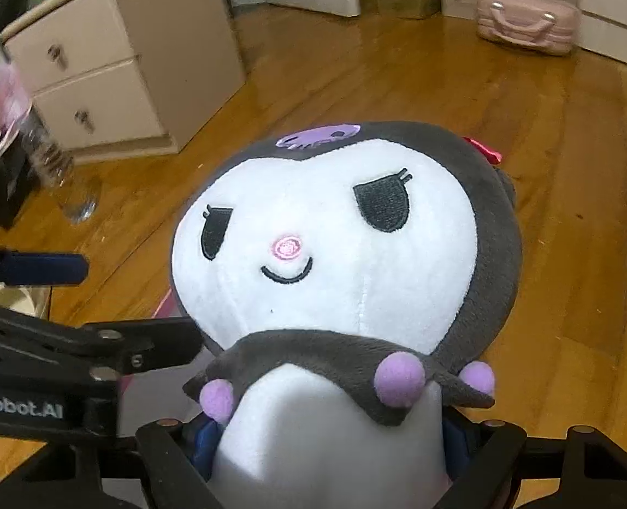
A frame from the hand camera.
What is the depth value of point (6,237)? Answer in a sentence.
From the lens, point (6,237) is about 66.1 cm away.

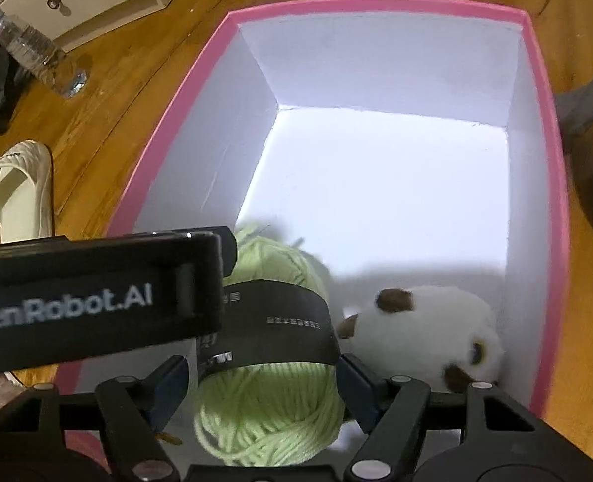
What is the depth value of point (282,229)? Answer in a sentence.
From the lens, point (282,229) is about 26.9 cm away.

